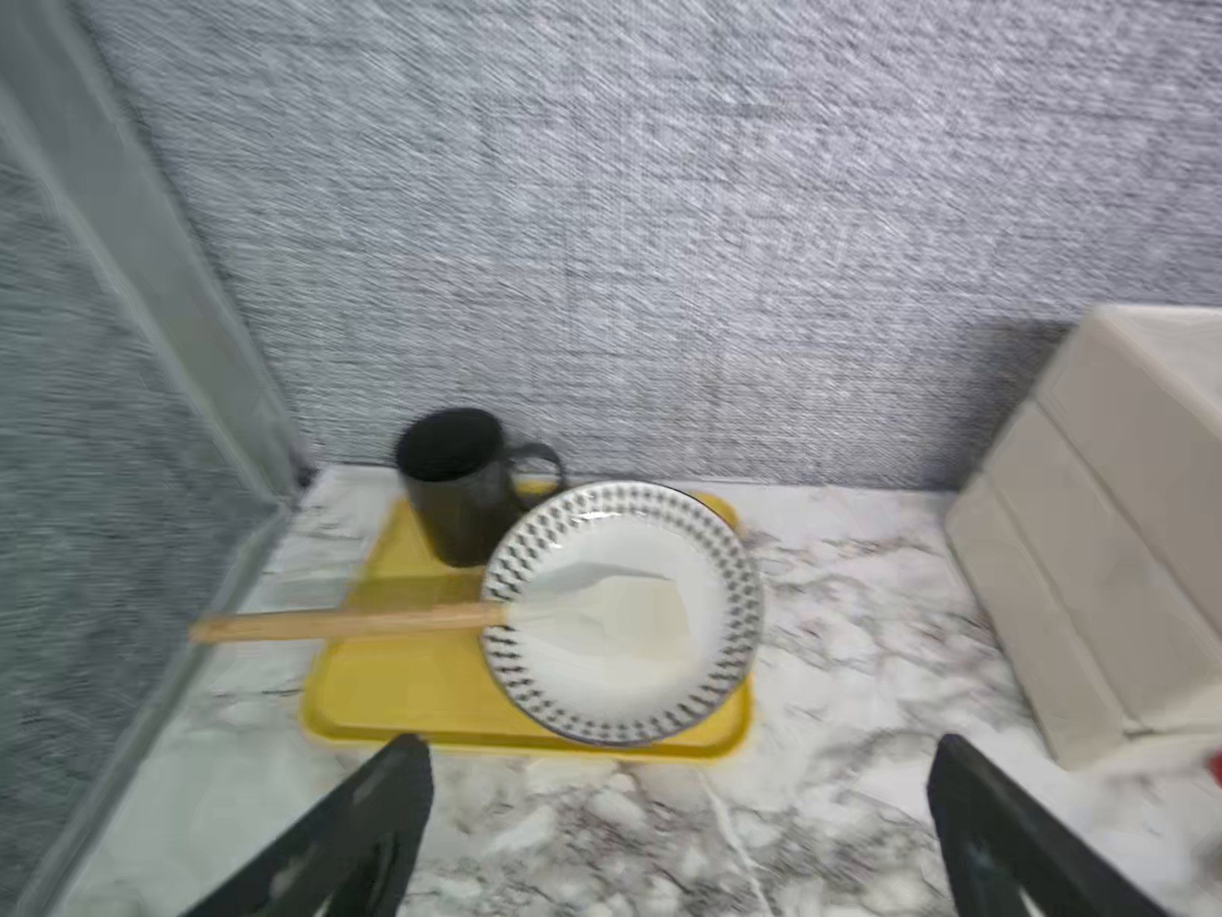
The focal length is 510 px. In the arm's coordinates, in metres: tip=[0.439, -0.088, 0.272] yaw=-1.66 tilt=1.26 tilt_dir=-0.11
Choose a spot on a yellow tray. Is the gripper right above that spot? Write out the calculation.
Yellow tray: at (410, 698)
Spot straight below the gripper: below the picture
Offset right in the picture ≈ -0.153 m
Offset up in the picture ≈ 0.112 m
Picture right, in the arm's axes = (cos(yaw), sin(yaw)) = (cos(-1.66), sin(-1.66)) = (-0.089, -0.996)
Picture up, in the arm's axes = (-sin(yaw), cos(yaw)) = (0.996, -0.089)
Move = offset right * picture right + offset up * picture up = -0.153 * (-0.089, -0.996) + 0.112 * (0.996, -0.089) = (0.125, 0.142) m
Goal = tip + move = (0.439, -0.088) + (0.125, 0.142) = (0.564, 0.054) m
Distance to move = sqrt(0.125^2 + 0.142^2) = 0.189 m
Lined up (within 0.02 m)? 0.189 >= 0.02, so no
